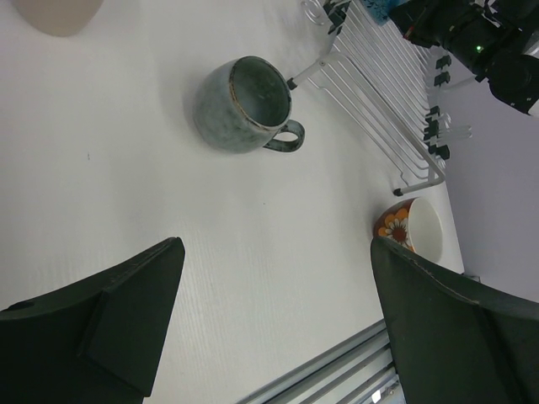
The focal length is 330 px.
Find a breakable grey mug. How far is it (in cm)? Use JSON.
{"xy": [249, 90], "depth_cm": 37.2}
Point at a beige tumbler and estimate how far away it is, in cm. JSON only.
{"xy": [56, 17], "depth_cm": 27.0}
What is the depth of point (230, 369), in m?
0.36
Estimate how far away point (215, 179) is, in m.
0.38
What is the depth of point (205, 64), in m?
0.40
